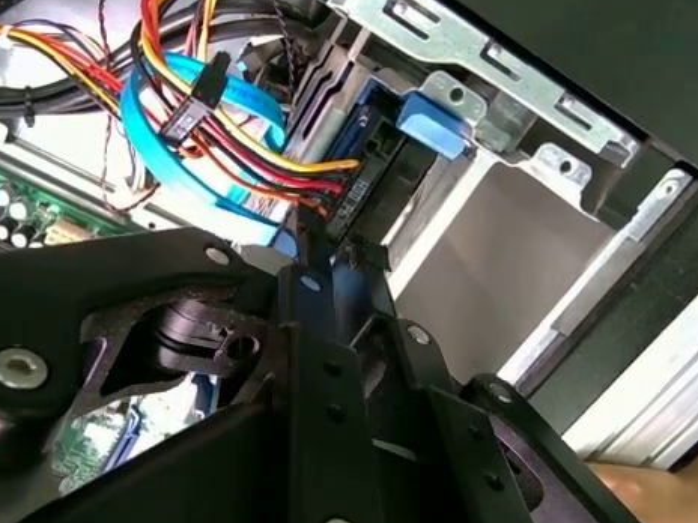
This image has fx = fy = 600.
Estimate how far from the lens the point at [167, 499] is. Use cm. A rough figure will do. The distance between the lens and the point at [167, 499] is 7 centimetres.
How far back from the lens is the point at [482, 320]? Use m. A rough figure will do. The distance from the camera to the point at [482, 320] is 0.23 metres.
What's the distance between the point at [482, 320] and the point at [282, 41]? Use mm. From the point at [482, 320] to the point at [282, 41] it is 143 millimetres.
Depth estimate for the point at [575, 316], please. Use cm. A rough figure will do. From the viewpoint of this photo, the point at [575, 316] is 17 centimetres away.
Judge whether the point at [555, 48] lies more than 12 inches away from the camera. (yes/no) no
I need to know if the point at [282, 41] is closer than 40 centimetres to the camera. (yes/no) yes
